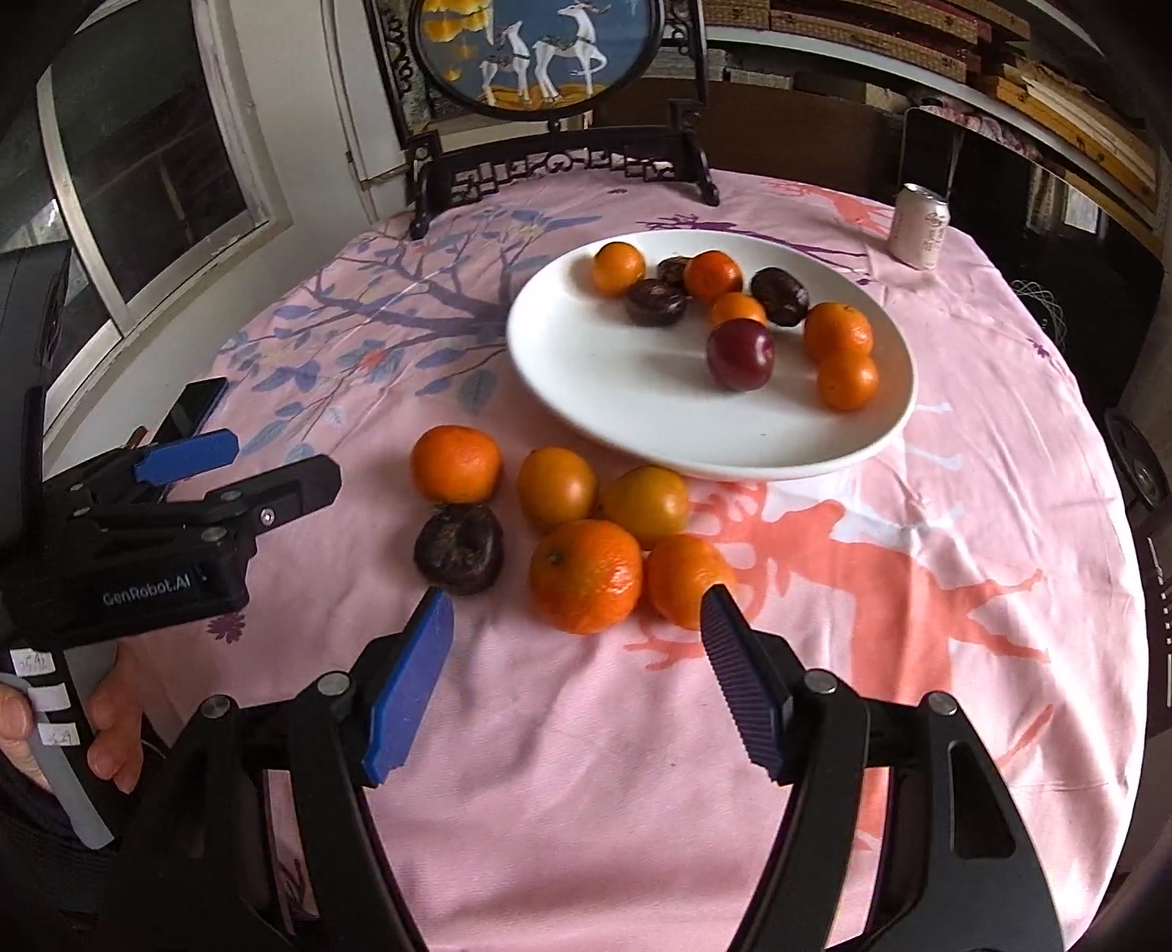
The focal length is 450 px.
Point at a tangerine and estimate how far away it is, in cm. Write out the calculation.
Position in the image: (587, 567)
Edge pixels: (585, 519), (585, 634)
Size in pixels = 634 − 519 = 115 px
Physical size ≈ 4.2 cm
Distance from the camera = focal length × physical size / size in pixels = 450 × 4.2 / 115 = 16.4 cm
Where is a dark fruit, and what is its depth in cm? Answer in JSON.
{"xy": [461, 540], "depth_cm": 18.6}
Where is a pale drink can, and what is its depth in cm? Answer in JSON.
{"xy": [921, 220], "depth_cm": 30.9}
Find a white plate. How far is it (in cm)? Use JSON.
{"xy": [641, 391], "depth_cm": 25.1}
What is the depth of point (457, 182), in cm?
49.8
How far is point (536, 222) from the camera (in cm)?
44.1
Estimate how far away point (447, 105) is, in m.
1.135
